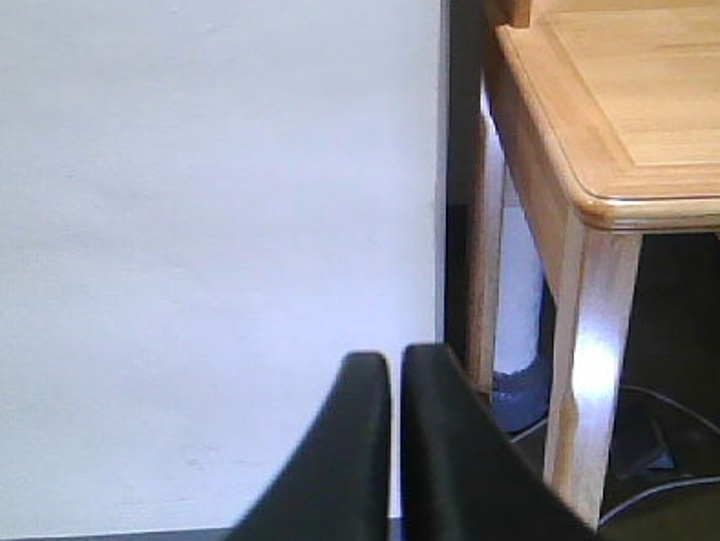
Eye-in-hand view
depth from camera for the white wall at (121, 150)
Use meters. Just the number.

0.84

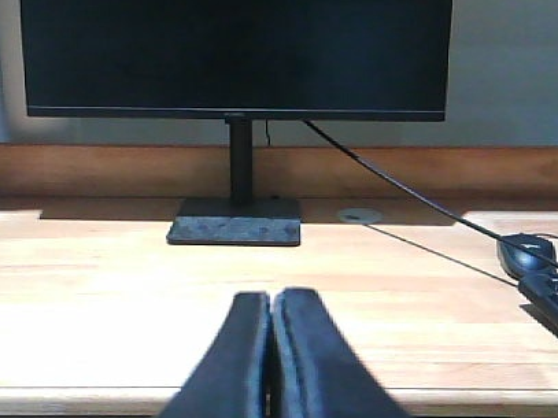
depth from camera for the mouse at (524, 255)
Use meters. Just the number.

0.77

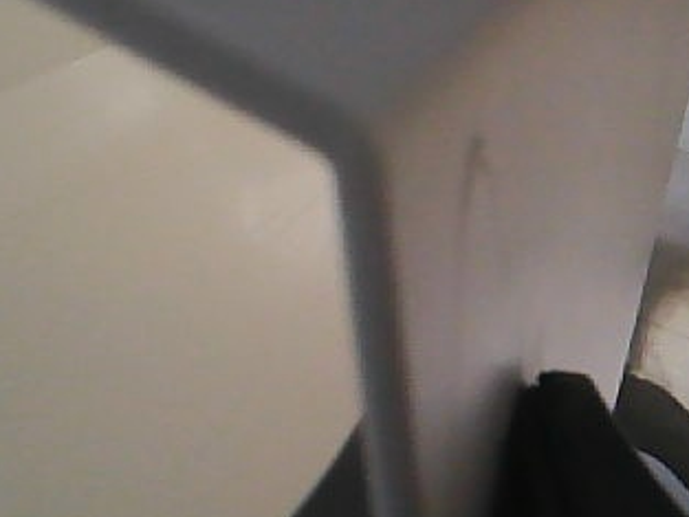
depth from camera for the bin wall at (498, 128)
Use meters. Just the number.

0.08

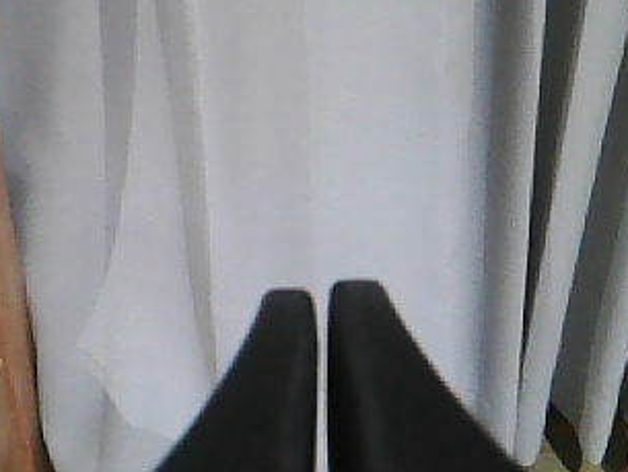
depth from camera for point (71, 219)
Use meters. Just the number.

0.92

